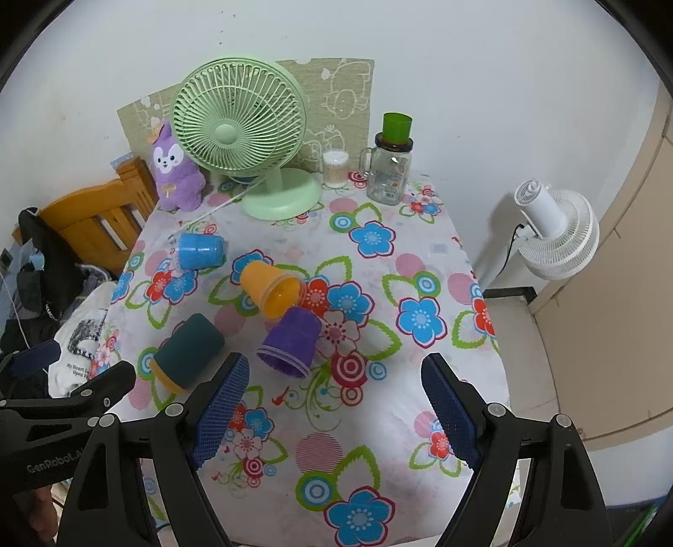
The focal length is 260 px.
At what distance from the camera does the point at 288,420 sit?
297mm

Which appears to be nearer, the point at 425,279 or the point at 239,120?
the point at 239,120

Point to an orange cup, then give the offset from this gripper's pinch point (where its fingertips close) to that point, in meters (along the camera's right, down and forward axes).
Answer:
(269,286), offset (-0.084, -0.038, 0.192)

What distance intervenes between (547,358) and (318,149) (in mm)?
1485

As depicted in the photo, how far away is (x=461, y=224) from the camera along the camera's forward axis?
0.76m

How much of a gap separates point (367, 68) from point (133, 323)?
0.67 metres

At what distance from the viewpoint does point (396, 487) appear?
0.24 meters

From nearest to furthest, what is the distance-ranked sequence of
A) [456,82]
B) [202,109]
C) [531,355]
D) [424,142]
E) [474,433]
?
[474,433] < [202,109] < [456,82] < [424,142] < [531,355]

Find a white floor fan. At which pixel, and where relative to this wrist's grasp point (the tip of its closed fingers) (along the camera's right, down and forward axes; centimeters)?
[555,236], offset (59.4, -17.6, 37.1)

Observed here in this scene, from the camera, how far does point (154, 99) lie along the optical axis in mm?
356

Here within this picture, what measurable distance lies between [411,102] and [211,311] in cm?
57.9

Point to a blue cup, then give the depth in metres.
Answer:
(200, 251), 0.390 metres

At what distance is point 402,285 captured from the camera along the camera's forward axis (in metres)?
0.41

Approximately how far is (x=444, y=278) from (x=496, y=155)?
1.466 feet

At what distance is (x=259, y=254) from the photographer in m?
0.44

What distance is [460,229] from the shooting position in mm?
785

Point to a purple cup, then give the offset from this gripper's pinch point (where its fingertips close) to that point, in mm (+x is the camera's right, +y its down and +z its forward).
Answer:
(290,336), offset (-52, 20, 164)

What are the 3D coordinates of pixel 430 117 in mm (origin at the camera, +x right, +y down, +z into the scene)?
(222, -392, 473)

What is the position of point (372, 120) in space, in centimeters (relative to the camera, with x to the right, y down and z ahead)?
(8.5, -37.3, 48.6)

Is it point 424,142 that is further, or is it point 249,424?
point 424,142

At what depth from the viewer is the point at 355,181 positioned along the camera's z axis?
56.6 cm
